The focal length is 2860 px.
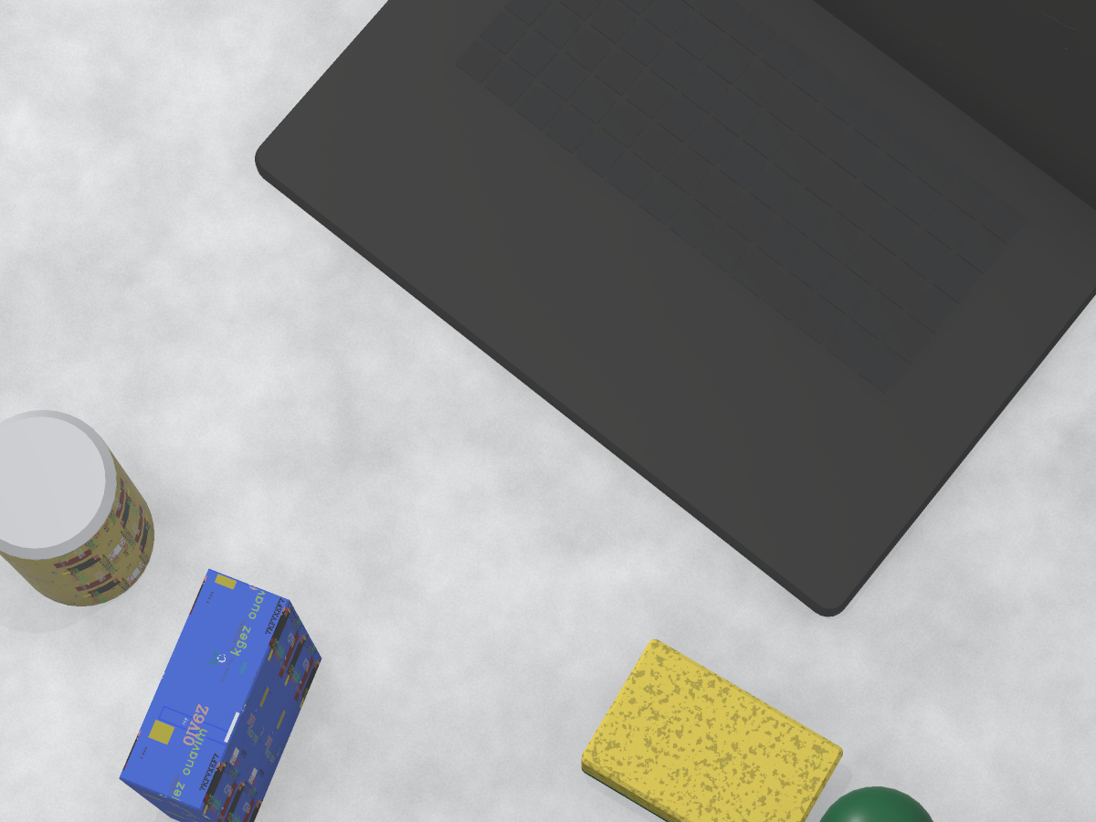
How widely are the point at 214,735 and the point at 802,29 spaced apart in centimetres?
46.7

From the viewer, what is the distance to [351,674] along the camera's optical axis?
1.329m

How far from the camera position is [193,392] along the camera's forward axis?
1.363 metres

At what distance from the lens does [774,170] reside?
1.374 meters

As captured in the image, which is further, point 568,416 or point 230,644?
point 568,416

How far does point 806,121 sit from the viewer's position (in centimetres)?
138.0

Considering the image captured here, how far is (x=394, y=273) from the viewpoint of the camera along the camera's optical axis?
4.477 ft

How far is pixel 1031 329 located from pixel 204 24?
42.9 centimetres

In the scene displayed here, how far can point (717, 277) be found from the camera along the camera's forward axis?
1362 millimetres

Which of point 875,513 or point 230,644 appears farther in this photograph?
point 875,513

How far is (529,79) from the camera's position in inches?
54.61

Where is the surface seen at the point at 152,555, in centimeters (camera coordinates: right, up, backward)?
(-18.5, -6.8, -134.4)

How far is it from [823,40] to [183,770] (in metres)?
0.486

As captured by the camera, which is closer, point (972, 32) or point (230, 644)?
point (230, 644)

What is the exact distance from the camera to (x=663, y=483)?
133.8 cm

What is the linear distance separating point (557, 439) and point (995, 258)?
0.739ft

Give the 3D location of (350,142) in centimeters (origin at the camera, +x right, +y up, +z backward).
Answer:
(-9.5, 12.9, -138.0)
